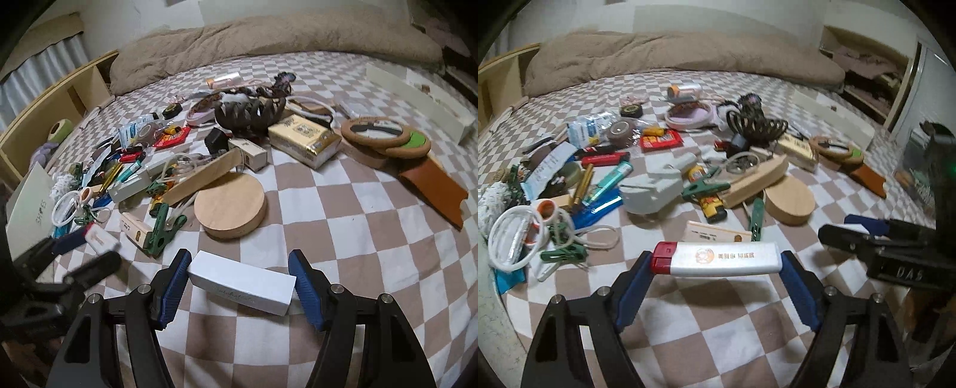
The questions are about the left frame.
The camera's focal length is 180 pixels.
Tell me the distance from the camera to the pale wooden block near (203, 179).
It's about 7.0 inches away.
Of the matte white rectangular cardboard box near (242, 282) and the gold-wrapped tissue pack near (305, 140), which lies nearer to the camera?
That's the matte white rectangular cardboard box.
How far is pixel (93, 158) from me, looking through this camera?
Around 12.6 inches.
Measure pixel (121, 300) to the pale wooden block near (203, 179), straight line.
5.2 inches or so.
